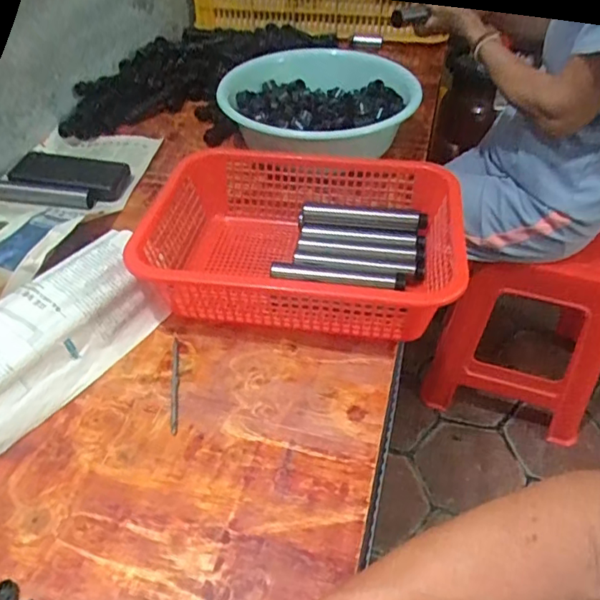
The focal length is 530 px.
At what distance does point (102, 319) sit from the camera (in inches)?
21.23

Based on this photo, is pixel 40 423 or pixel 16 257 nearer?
pixel 40 423

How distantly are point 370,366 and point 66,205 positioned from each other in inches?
18.72

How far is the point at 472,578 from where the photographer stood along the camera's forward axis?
0.32m

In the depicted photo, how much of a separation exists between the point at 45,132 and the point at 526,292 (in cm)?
87.3

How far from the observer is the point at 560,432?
1.19m

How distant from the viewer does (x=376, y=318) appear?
0.54m

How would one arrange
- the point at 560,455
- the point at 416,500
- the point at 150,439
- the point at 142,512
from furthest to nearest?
1. the point at 560,455
2. the point at 416,500
3. the point at 150,439
4. the point at 142,512

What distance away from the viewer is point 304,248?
634mm

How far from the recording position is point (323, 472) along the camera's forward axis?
0.46m

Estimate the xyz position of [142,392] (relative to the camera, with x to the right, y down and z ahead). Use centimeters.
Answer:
(-15.2, 8.9, 51.8)

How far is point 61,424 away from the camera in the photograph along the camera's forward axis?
0.49 m

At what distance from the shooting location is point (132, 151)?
0.84 m

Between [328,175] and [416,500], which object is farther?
[416,500]

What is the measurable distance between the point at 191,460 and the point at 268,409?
83 millimetres

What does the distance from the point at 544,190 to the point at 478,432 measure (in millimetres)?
594

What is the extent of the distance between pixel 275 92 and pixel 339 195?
10.28 inches

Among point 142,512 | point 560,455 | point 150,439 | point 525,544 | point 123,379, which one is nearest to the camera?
point 525,544

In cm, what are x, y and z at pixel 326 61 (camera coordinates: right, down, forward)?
(4.5, -40.5, 90.4)

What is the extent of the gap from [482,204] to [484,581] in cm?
72.0

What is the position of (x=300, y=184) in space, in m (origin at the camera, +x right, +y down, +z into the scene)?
(0.000, -0.147, 0.678)

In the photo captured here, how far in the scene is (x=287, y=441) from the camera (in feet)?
1.57

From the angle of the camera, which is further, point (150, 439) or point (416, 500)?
point (416, 500)
